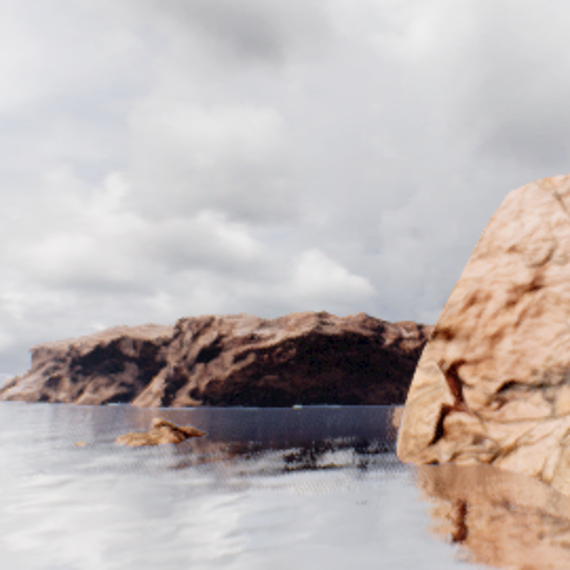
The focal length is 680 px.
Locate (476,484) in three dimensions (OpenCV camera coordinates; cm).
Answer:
(1289, 1310, 4401)

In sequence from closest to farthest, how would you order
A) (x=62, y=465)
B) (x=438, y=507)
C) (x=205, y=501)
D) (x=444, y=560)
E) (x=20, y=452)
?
1. (x=444, y=560)
2. (x=438, y=507)
3. (x=205, y=501)
4. (x=62, y=465)
5. (x=20, y=452)

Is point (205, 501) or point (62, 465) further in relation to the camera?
point (62, 465)

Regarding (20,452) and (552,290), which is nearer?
(552,290)

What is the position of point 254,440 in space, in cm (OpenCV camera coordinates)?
(-238, 1565, 7139)

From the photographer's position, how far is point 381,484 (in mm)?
45526

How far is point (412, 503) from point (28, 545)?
65.1 ft

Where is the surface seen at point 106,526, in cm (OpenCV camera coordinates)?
(-875, 1238, 3779)

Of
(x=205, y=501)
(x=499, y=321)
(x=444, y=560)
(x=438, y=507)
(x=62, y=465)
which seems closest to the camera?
(x=444, y=560)

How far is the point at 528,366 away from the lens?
199 feet

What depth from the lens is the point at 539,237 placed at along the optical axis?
66411mm

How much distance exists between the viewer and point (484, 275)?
67.0 meters

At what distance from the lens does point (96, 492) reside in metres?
47.1

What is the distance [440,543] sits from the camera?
3103 centimetres

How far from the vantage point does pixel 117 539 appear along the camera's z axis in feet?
115

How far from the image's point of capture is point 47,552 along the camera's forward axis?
33.4 meters

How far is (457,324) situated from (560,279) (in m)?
11.0

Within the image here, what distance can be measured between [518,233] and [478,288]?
7.77m

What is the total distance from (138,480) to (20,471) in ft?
38.1

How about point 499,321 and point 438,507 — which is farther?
point 499,321

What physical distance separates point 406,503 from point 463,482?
7271 mm

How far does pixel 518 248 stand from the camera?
2645 inches

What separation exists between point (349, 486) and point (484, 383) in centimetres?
2218
